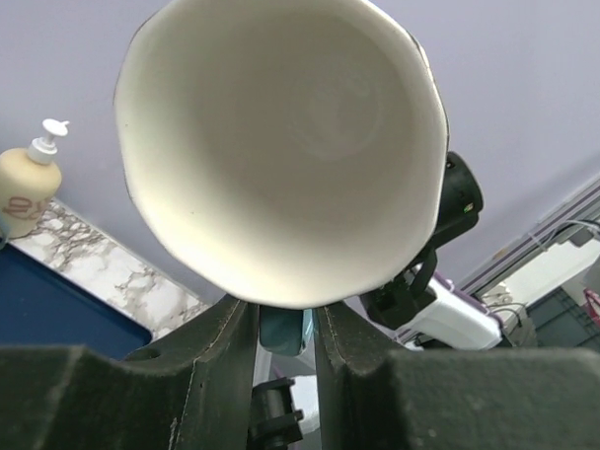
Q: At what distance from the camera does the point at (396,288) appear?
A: roughly 33.4 cm
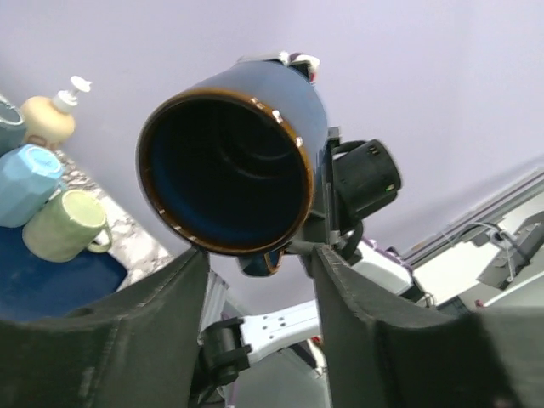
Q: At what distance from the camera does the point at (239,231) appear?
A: roughly 12.9 cm
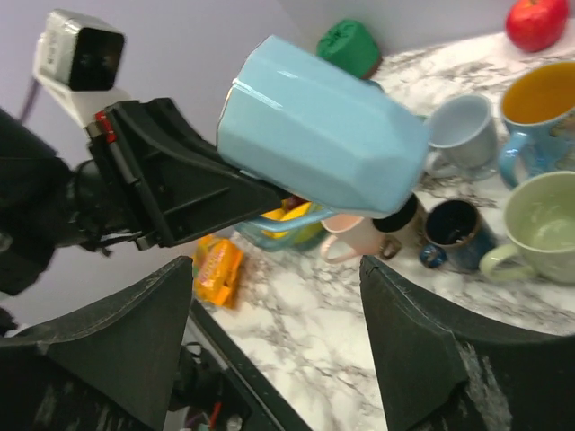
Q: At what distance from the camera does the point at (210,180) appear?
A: roughly 22.6 cm
